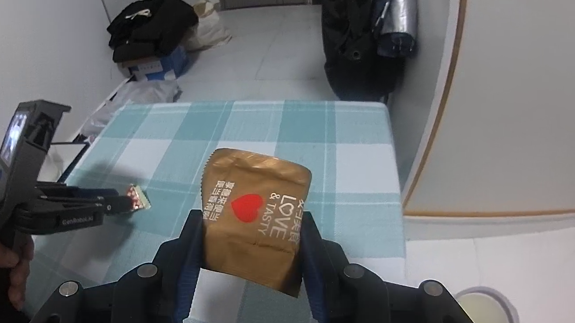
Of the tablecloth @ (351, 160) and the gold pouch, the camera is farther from the tablecloth.
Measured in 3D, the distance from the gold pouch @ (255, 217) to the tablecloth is 20.5 centimeters.
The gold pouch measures 4.2 centimeters across.
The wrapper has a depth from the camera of 28.6 centimeters.
